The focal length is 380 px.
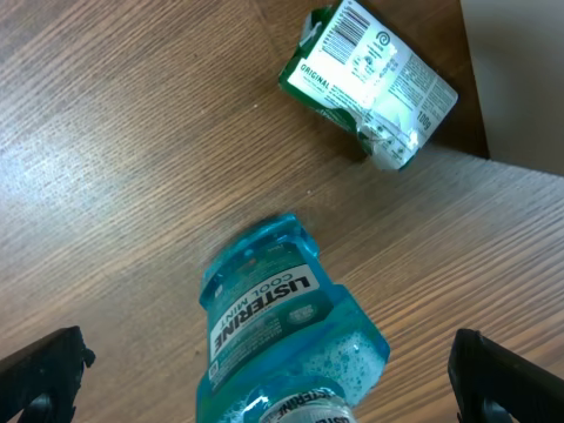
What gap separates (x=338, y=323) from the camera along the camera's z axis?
0.428 ft

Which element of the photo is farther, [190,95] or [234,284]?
[190,95]

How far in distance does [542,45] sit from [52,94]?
255mm

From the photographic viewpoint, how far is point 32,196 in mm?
218

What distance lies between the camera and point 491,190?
0.892ft

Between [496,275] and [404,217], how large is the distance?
0.312 feet

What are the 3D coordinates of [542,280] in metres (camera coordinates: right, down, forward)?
(0.204, 0.054, 0.304)

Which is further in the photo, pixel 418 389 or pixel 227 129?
pixel 418 389

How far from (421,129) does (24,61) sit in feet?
0.718

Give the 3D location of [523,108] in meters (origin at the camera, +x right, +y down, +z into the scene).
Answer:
(0.136, -0.058, 0.218)

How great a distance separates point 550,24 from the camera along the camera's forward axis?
181 mm

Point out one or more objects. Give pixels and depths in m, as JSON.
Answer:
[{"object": "bottle", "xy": [274, 329], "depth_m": 0.139}, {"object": "green packet", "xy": [373, 82], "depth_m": 0.201}]

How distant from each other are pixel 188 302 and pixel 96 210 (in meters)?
0.084

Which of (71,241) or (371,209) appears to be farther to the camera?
(371,209)

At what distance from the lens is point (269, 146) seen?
0.768 feet

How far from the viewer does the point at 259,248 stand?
0.713 ft

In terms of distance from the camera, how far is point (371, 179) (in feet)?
0.828

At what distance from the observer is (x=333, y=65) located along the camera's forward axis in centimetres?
19.5
